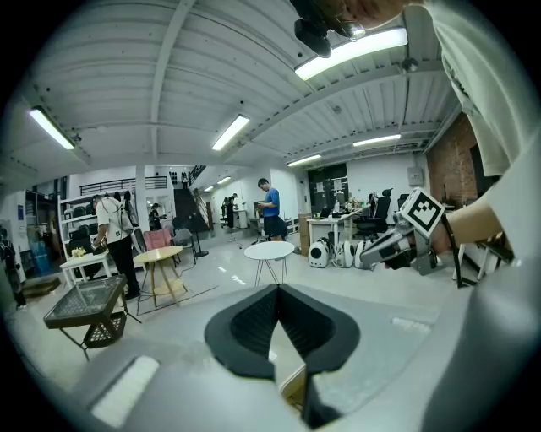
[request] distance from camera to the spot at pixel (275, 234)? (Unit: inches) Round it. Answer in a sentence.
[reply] From the lens, the spot at pixel (275, 234) is about 95 inches away.
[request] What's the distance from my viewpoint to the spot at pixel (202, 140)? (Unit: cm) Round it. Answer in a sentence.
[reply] The spot at pixel (202, 140) appears at a camera distance of 255 centimetres.
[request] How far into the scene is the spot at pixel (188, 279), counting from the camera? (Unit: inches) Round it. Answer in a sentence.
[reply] The range from the camera to the spot at pixel (188, 279) is 72 inches.
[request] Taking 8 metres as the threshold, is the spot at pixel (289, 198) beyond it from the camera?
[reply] no
